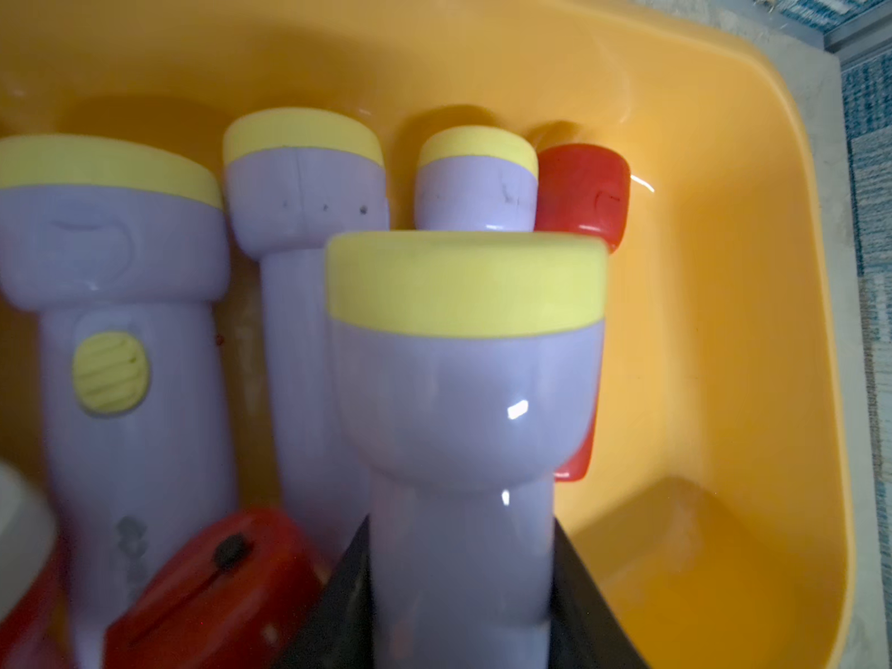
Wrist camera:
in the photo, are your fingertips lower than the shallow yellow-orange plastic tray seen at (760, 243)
Yes.

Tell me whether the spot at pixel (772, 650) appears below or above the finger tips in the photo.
The spot at pixel (772, 650) appears below the finger tips in the photo.

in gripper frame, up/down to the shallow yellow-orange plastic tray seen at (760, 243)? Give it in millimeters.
You need 41 mm up.

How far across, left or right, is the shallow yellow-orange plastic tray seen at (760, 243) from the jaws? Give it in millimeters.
Looks like 136 mm right.

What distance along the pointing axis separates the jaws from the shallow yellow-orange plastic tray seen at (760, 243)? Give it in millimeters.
109 mm.

